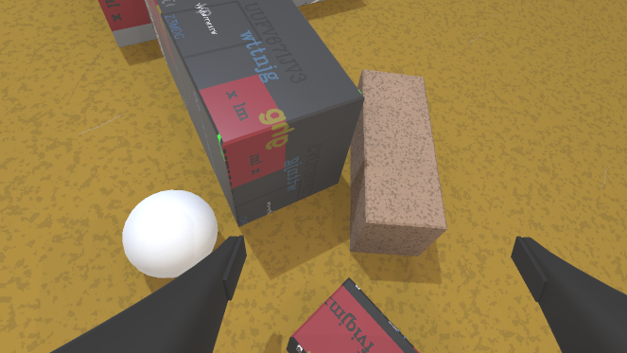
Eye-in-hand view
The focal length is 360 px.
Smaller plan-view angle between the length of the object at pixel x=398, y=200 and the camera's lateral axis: 87°
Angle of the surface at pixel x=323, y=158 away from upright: 0°
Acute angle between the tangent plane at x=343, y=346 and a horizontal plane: 0°
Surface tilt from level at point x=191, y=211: 36°
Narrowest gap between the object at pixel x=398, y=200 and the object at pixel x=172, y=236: 6 cm
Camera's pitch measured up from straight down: 30°
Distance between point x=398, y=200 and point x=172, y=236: 8 cm
